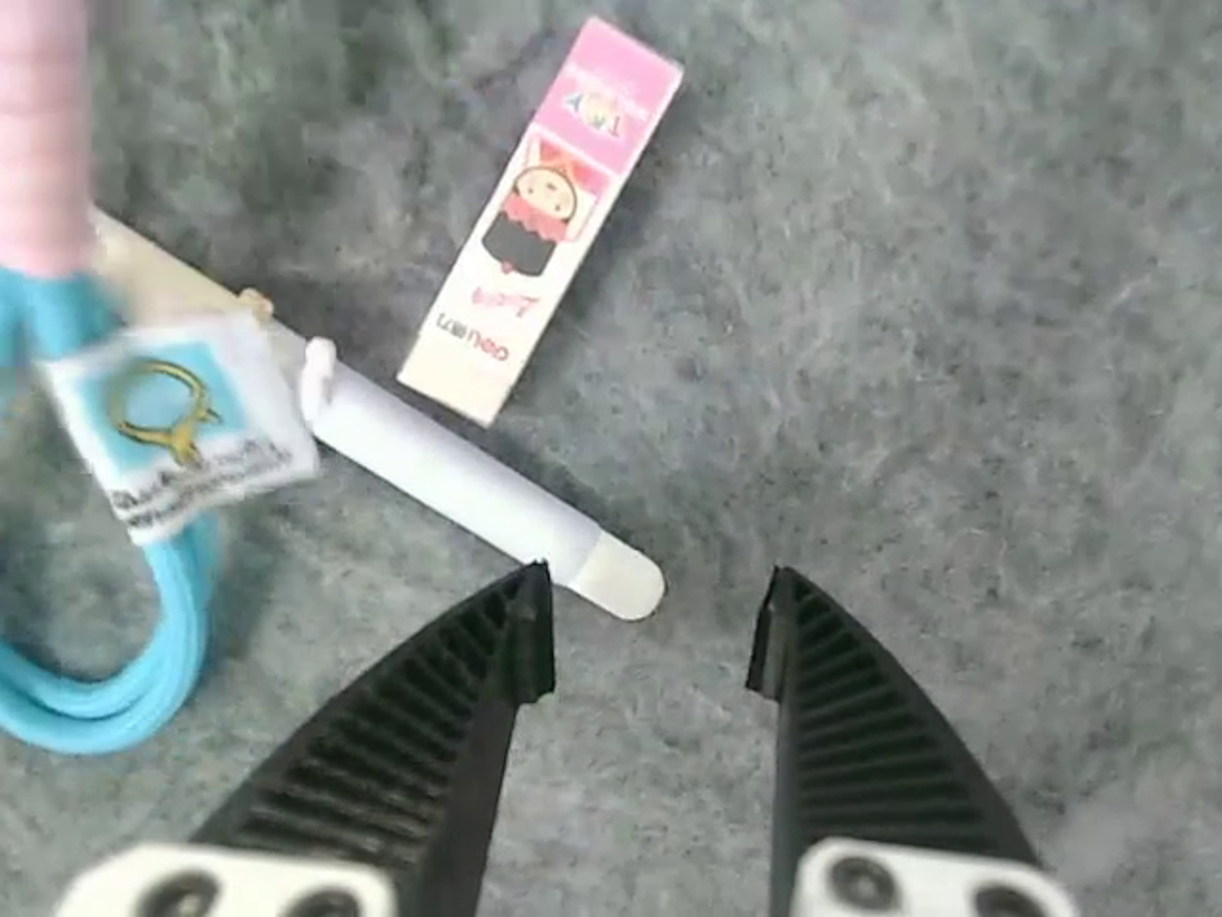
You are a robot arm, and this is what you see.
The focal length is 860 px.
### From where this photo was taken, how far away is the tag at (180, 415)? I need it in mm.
Around 126 mm.

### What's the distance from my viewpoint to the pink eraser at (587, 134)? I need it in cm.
12.6 cm, roughly.

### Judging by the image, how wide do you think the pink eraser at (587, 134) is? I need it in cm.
Around 1.6 cm across.

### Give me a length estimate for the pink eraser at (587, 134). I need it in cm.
It's about 6.0 cm long.

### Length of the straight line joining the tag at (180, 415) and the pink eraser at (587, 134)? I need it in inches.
Around 2.8 in.

